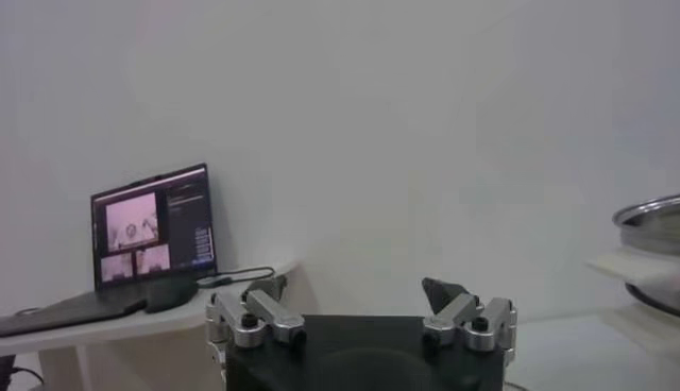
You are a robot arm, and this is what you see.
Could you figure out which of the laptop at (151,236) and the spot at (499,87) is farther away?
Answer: As for the laptop at (151,236) and the spot at (499,87), the farther away is the laptop at (151,236).
